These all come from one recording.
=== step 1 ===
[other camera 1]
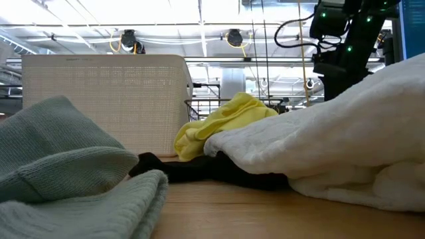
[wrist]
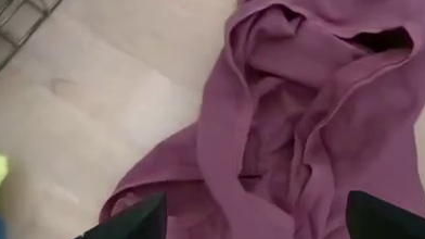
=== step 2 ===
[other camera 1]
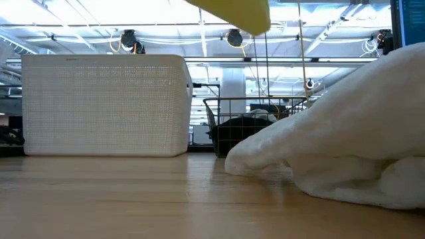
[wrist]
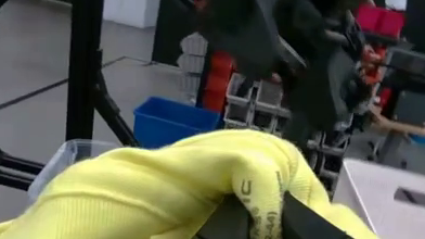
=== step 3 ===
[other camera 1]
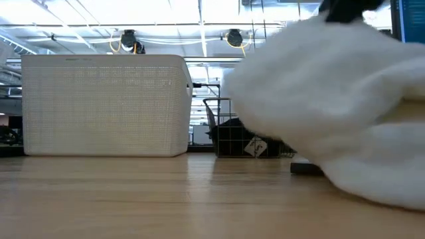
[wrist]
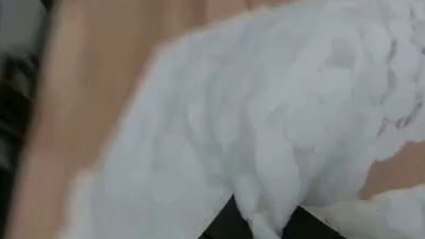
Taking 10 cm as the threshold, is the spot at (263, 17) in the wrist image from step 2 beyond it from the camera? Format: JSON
{"result": true}

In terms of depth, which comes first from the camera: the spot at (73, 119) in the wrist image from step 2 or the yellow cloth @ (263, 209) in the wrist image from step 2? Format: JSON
{"result": "yellow cloth @ (263, 209) in the wrist image from step 2"}

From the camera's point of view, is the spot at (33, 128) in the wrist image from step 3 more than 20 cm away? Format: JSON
{"result": true}

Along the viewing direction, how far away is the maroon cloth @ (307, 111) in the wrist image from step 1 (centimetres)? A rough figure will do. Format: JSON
{"result_cm": 20}

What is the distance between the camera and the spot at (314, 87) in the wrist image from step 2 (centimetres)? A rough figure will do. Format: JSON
{"result_cm": 24}

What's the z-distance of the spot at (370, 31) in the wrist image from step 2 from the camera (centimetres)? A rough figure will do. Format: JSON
{"result_cm": 206}

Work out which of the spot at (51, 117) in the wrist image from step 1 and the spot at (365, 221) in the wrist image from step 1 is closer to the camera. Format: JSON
{"result": "spot at (365, 221) in the wrist image from step 1"}

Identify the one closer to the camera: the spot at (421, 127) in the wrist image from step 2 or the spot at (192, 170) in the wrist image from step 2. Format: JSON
{"result": "spot at (192, 170) in the wrist image from step 2"}

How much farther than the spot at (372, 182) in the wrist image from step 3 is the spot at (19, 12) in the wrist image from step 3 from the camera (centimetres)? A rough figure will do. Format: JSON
{"result_cm": 141}

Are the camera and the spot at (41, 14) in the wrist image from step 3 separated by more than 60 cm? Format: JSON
{"result": false}

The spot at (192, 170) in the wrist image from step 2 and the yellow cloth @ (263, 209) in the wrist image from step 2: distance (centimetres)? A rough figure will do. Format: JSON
{"result_cm": 2}

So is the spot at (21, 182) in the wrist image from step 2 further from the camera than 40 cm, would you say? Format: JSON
{"result": true}

